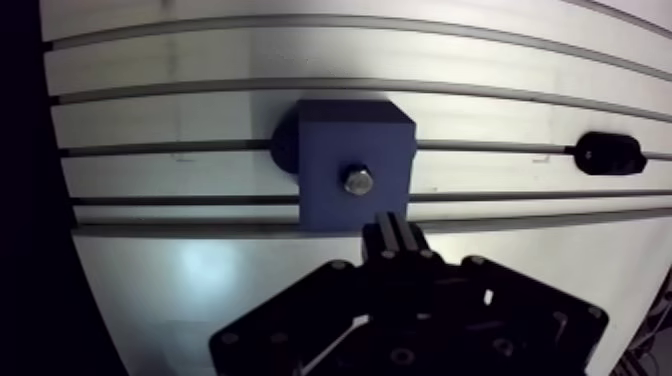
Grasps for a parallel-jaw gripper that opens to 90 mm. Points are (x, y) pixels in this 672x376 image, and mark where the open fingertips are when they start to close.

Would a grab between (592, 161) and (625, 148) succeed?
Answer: No

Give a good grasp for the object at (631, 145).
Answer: [[604, 180], [613, 127]]

